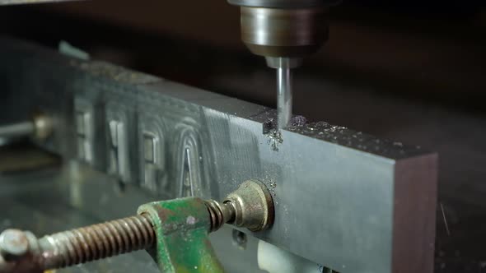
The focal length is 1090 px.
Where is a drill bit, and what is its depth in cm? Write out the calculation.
Pixel: (283, 95)
Edges: (283, 128), (284, 62)
Size in pixels = √((284 - 283)² + (128 - 62)²) = 66 px
True size ≈ 3.8 cm
Distance = focal length · true size / size in pixels = 1090 · 3.8 / 66 = 62.8 cm
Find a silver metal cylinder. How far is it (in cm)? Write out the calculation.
Pixel: (283, 30)
Edges: (241, 30), (328, 31)
Size in pixels = √((328 - 241)² + (31 - 30)²) = 87 px
True size ≈ 4.7 cm
Distance = focal length · true size / size in pixels = 1090 · 4.7 / 87 = 58.9 cm
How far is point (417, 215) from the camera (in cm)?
58.1
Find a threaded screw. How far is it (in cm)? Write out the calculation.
Pixel: (95, 242)
Edges: (40, 254), (152, 229)
Size in pixels = √((152 - 40)² + (254 - 229)²) = 115 px
True size ≈ 6.2 cm
Distance = focal length · true size / size in pixels = 1090 · 6.2 / 115 = 58.8 cm
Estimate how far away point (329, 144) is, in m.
0.595
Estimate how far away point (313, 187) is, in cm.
60.9
